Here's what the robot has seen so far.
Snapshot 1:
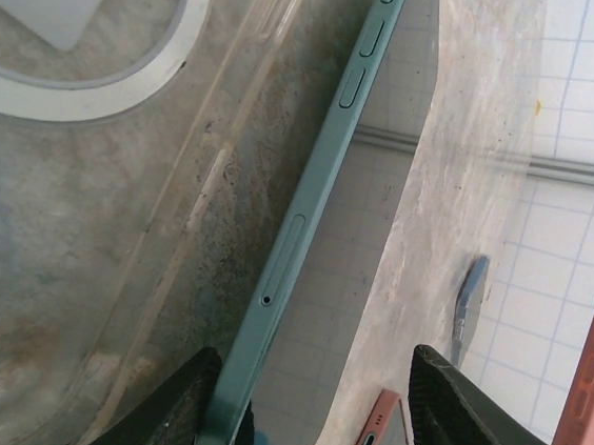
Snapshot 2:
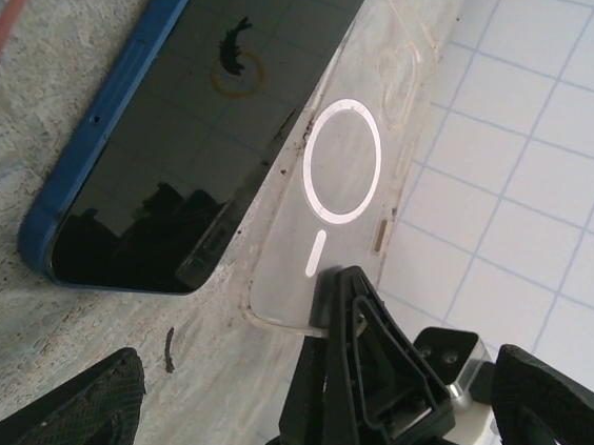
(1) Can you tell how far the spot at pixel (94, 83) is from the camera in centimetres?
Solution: 8.3 centimeters
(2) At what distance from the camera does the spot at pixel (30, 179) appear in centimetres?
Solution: 7.9 centimeters
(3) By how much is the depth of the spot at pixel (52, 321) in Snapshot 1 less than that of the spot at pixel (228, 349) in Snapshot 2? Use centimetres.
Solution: 14.9 centimeters
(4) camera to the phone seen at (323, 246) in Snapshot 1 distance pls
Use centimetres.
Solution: 13.8 centimeters
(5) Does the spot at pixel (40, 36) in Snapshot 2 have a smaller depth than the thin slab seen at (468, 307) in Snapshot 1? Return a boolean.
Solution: true
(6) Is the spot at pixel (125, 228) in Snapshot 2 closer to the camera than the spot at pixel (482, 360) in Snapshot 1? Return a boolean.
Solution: true
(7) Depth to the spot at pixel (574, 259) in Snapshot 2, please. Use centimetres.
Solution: 40.1 centimeters
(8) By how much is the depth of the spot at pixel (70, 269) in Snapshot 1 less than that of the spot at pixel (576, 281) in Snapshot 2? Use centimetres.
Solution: 32.9 centimeters
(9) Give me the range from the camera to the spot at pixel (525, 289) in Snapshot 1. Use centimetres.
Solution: 71.3 centimeters
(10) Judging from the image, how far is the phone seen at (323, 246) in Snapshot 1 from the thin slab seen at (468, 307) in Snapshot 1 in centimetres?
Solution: 32.2 centimeters
